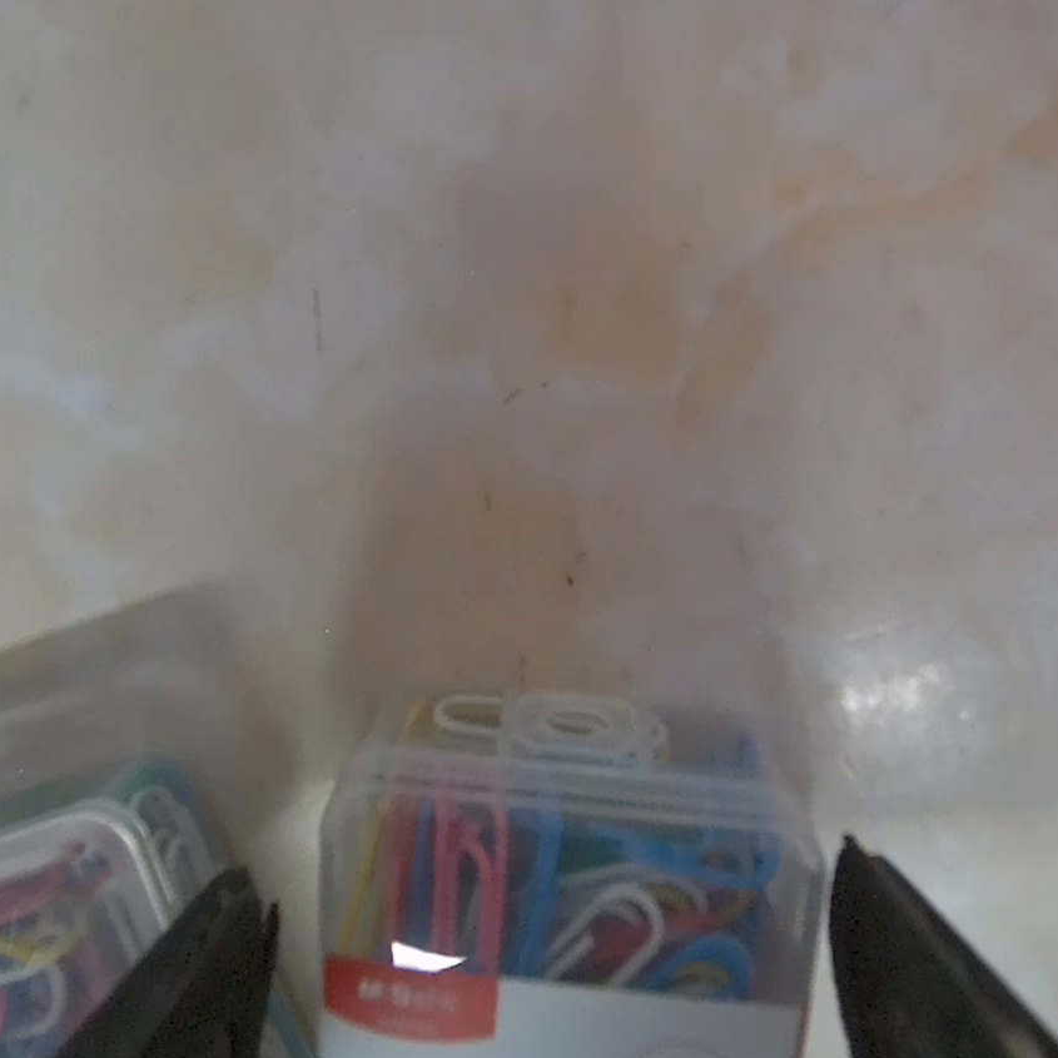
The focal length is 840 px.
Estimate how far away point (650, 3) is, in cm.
9.2
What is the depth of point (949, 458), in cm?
9.9
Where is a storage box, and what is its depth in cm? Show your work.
Position in the image: (571, 885)
Endpoints: (326, 950), (813, 956)
Span in the image = sqrt((813 - 326)^2 + (956 - 950)^2) = 487 px
Physical span ≈ 4.9 cm
Depth = focal length * physical span / span in the image = 840 * 4.9 / 487 = 8.5 cm
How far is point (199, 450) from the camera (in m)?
0.10
